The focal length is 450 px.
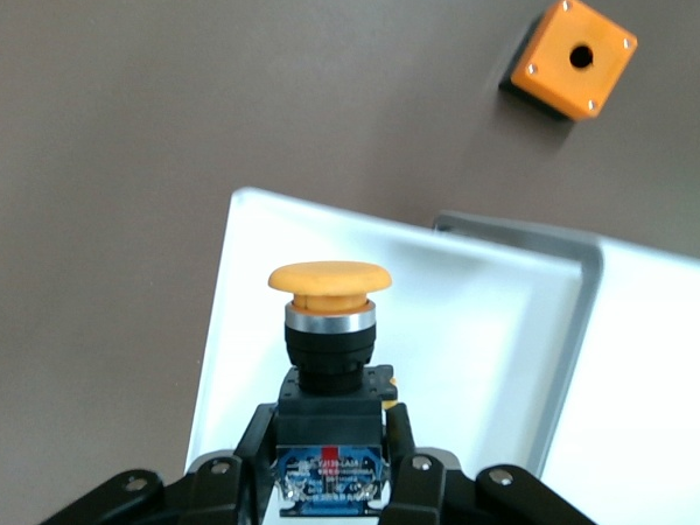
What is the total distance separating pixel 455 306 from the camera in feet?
0.848

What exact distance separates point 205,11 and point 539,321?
39.7 centimetres

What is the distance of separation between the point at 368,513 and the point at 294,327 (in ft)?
0.213

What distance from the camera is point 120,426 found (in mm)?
498

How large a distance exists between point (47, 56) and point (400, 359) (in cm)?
42.7

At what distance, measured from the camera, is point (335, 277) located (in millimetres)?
147

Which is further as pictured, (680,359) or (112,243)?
(112,243)

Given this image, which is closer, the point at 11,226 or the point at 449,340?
the point at 449,340

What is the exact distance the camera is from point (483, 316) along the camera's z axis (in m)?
0.259

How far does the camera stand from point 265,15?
42.2cm

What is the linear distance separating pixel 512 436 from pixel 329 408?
0.583ft

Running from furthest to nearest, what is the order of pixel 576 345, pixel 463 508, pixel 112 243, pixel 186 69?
pixel 112 243 > pixel 186 69 > pixel 576 345 > pixel 463 508

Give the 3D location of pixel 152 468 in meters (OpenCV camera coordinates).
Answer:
(-0.222, 0.232, 0.509)

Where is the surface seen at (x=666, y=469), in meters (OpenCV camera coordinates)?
(0.194, 0.127, 0.269)

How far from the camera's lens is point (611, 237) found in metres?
0.480

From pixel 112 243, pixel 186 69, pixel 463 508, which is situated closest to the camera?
pixel 463 508

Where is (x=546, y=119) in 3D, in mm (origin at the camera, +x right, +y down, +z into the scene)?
(199, -145, 451)

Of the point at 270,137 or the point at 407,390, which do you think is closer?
the point at 407,390

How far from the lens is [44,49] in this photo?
42.0 centimetres

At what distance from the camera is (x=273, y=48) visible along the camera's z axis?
1.406ft

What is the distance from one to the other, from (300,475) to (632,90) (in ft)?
1.626

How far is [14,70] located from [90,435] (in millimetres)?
377

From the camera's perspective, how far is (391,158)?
0.454 m
